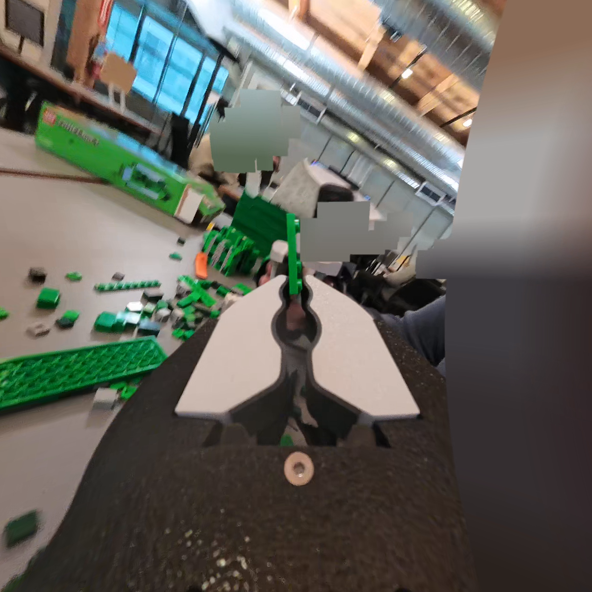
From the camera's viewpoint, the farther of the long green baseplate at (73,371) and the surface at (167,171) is the surface at (167,171).
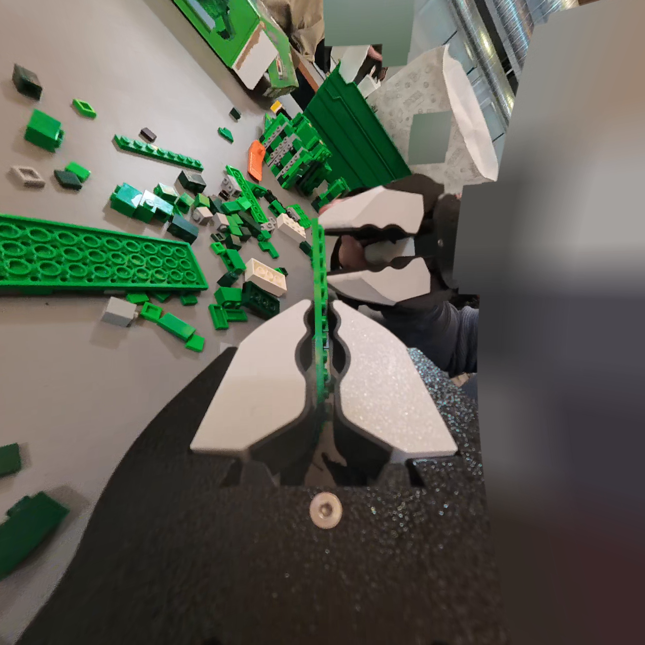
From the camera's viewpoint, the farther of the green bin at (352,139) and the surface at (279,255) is the green bin at (352,139).
